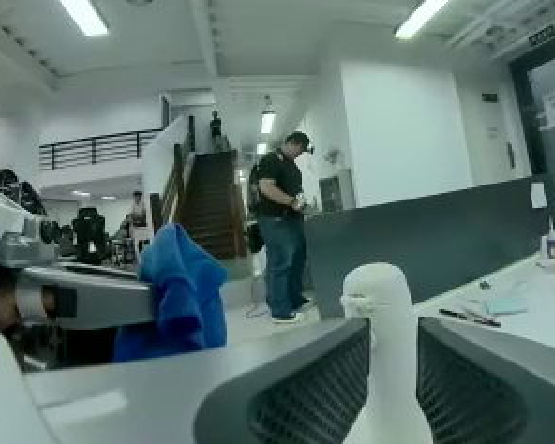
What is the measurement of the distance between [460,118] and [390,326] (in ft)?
10.85

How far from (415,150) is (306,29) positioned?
178.5 cm

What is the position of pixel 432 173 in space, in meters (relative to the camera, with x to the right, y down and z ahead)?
(1.562, -0.491, 2.590)

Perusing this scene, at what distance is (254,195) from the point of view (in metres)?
2.79

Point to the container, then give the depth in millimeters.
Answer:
[389,358], 240 millimeters

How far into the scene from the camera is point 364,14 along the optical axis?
236.3cm

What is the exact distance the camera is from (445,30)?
2.46 metres

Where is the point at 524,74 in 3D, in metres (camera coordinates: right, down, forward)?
(3.178, -2.020, 2.497)

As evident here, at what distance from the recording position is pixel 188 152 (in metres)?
5.95

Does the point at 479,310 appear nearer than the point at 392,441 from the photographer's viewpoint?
No

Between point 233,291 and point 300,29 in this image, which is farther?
point 233,291

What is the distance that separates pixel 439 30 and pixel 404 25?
3.768ft

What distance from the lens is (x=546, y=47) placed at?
2046 mm

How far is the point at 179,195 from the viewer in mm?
5983

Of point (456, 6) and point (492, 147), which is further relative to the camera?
point (492, 147)

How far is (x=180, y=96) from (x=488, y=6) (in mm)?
5081

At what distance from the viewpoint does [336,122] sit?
2819 millimetres

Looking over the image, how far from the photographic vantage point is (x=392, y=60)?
253.8 cm
